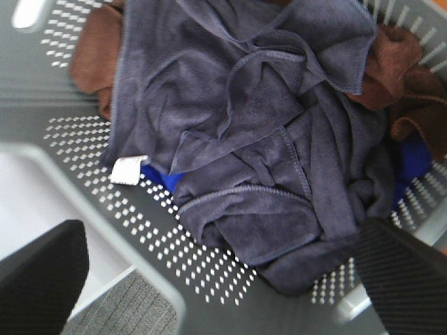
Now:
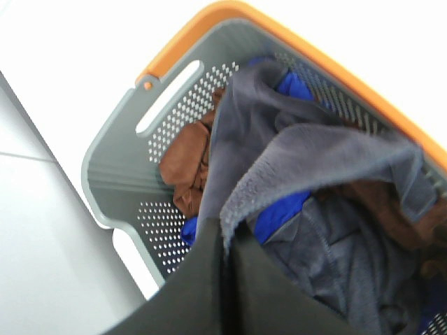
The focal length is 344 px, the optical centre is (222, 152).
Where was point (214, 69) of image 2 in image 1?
out of view
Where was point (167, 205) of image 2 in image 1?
[93, 118]
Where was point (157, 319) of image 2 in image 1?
on the gripper
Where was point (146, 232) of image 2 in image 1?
[59, 152]
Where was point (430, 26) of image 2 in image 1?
out of view
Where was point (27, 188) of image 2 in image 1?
out of view
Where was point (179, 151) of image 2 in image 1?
[89, 48]
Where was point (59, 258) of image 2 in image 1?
out of view
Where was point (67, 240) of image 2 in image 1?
out of view
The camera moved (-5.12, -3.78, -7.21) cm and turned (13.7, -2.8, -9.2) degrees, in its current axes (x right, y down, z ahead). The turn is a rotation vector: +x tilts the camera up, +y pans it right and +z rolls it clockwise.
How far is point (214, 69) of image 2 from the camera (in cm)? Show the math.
Match in image 1: out of view, so can't triangulate
Depth by eye ≈ 40.6 cm
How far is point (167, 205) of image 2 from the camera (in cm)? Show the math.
Match in image 1: (93, 118)
Lens distortion: small
Without the rotation = (93, 118) rotated by (-13.7, 2.8, 9.2) degrees = (112, 182)
Disparity in x = 112 - 167 = -55 px
Pixels from centre = 112 - 222 = -110 px
Depth = (focal length × move right - pixels from centre × move ahead) / disparity = (344 × (-5.12) - (-110) × (-7.21)) / (-55) = (-1761.28 - 793.1) / (-55) = -2554.38 / (-55) = 46.4 cm
